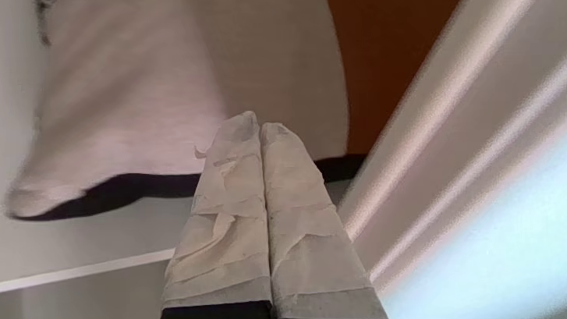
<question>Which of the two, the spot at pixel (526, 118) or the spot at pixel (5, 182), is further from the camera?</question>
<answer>the spot at pixel (5, 182)</answer>
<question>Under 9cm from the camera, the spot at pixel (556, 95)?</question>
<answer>no</answer>
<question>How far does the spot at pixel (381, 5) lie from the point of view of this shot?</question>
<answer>roughly 43cm</answer>
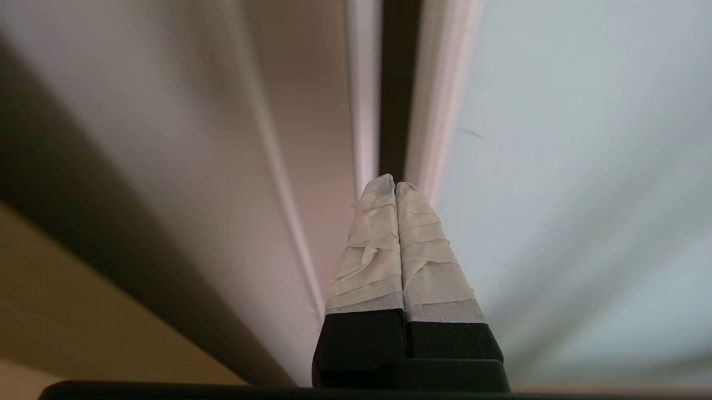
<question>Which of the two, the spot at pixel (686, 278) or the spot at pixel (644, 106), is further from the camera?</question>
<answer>the spot at pixel (686, 278)</answer>
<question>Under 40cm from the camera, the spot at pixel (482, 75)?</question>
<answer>yes</answer>
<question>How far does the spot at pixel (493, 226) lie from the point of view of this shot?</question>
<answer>roughly 37cm</answer>
